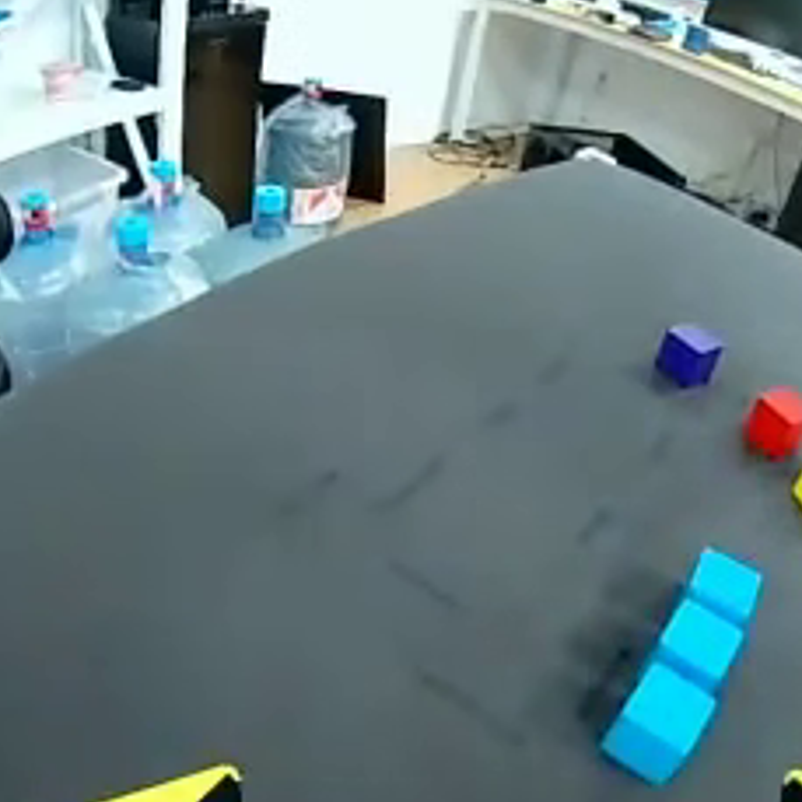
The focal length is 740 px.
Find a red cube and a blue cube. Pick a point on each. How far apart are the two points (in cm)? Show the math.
Red cube: at (775, 425), depth ~ 43.4 cm
Blue cube: at (660, 726), depth ~ 26.1 cm
Difference in the image plane ~ 17.2 cm
Depth difference = 43.4 - 26.1 = 17.3 cm
Distance = sqrt(difference in the image plane**2 + depth difference**2) = sqrt(17.2**2 + 17.3**2) = 24.4 cm
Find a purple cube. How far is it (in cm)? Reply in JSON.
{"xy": [691, 355], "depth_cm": 46.5}
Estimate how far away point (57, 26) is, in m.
1.283
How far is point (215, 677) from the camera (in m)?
0.268
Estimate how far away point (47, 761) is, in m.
0.224
